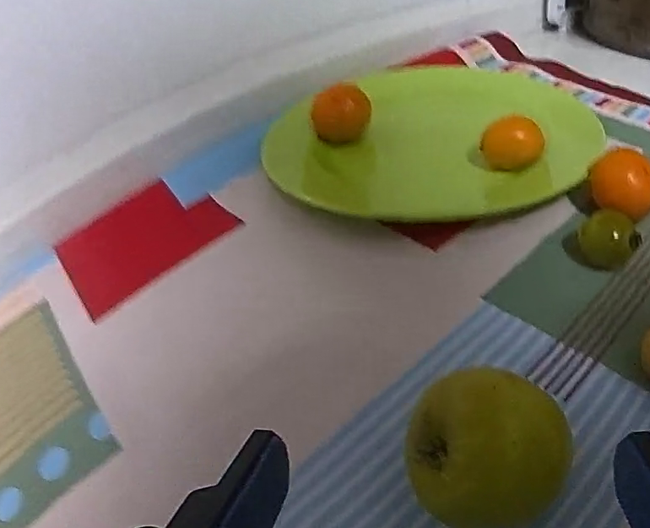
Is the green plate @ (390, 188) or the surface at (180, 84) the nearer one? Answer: green plate @ (390, 188)
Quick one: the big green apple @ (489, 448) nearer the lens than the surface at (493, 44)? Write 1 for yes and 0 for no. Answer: 1
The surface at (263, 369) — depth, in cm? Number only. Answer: 21.5
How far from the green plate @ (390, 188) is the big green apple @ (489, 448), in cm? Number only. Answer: 19.4
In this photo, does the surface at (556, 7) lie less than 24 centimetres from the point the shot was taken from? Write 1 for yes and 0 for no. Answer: 0
